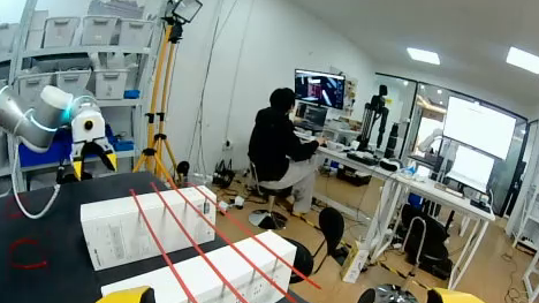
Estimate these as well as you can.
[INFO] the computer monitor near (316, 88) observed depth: 2409 millimetres
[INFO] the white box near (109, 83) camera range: 1272 millimetres
